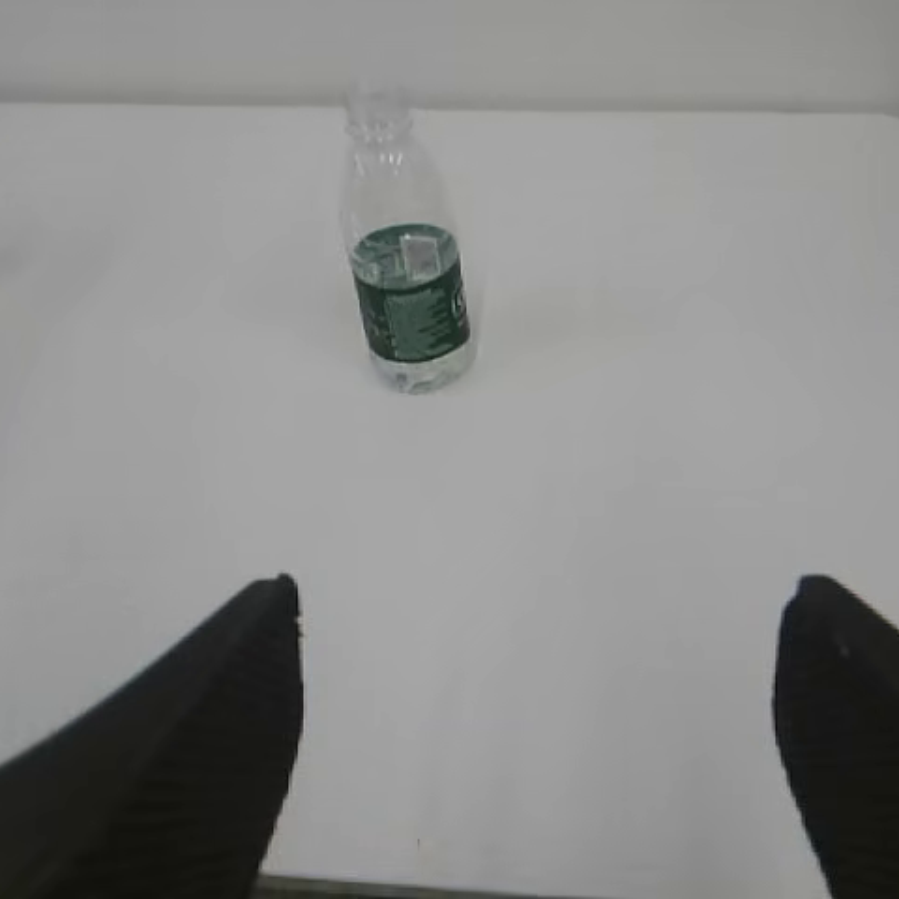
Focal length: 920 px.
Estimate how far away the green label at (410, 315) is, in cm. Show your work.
True size ≈ 5.7 cm
Edges: (363, 324), (464, 305)
Apparent size = √((464 − 363)² + (324 − 305)²) = 103 px
Distance = focal length × true size ÷ apparent size = 920 × 5.7 ÷ 103 = 50.9 cm
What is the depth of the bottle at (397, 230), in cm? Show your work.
True size ≈ 16.7 cm
Edges: (366, 88), (433, 388)
Apparent size = √((433 − 366)² + (388 − 88)²) = 307 px
Distance = focal length × true size ÷ apparent size = 920 × 16.7 ÷ 307 = 50.0 cm
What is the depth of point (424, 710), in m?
0.397
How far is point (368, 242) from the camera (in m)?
0.474
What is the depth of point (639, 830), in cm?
36.1
